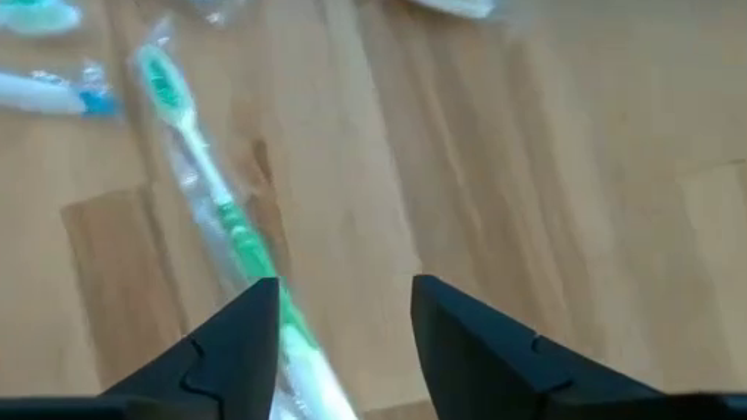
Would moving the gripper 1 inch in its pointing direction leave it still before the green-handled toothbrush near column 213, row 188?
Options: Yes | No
Yes
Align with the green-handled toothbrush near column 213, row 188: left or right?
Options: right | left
left
